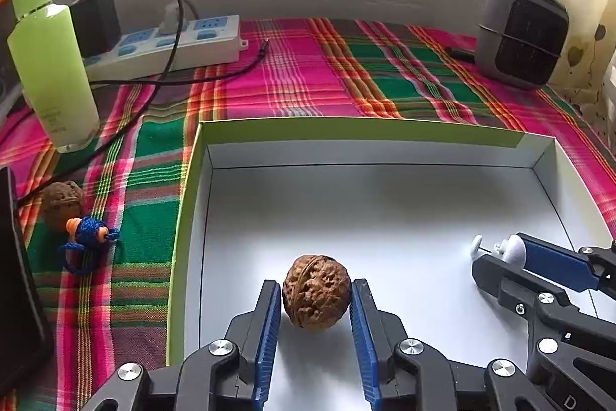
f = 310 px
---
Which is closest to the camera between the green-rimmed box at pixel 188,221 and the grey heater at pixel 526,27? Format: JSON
{"value": "green-rimmed box"}
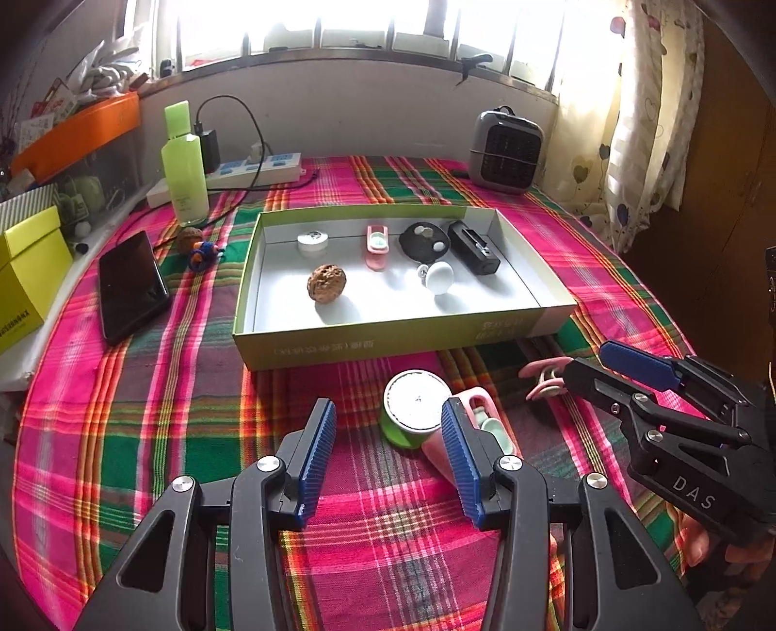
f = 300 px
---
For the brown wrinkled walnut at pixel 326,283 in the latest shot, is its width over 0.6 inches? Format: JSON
{"value": true}
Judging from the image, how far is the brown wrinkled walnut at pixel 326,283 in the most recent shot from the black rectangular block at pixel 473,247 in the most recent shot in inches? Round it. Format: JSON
{"value_in": 5}
